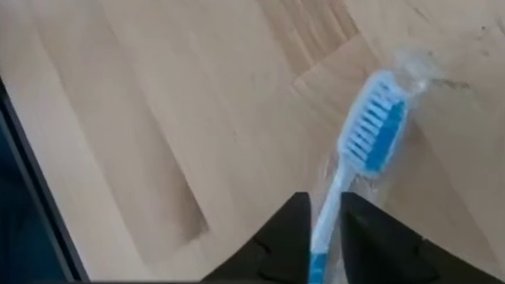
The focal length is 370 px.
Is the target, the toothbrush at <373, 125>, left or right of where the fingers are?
Right
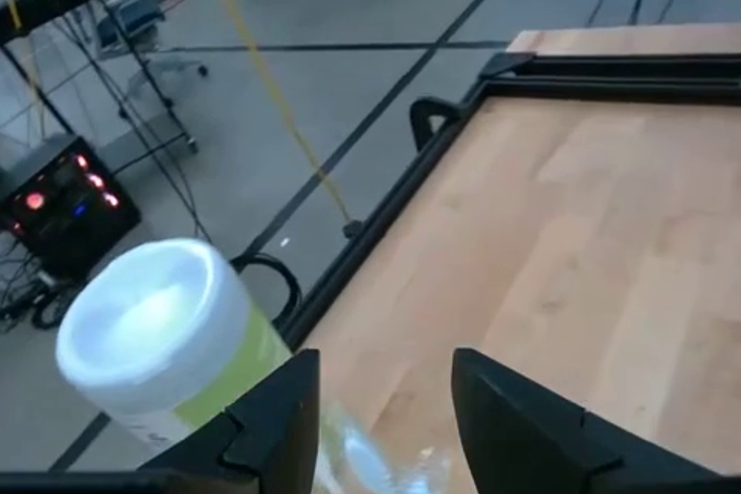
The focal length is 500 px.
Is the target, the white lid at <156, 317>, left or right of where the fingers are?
Left
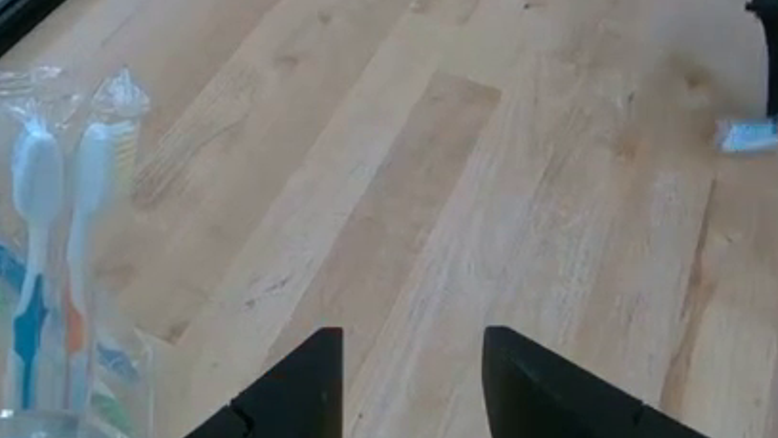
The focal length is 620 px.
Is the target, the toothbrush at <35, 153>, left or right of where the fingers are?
Left
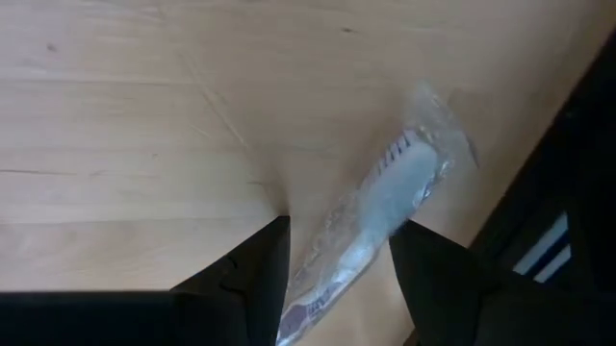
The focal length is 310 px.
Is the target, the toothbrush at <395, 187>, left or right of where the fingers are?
Right
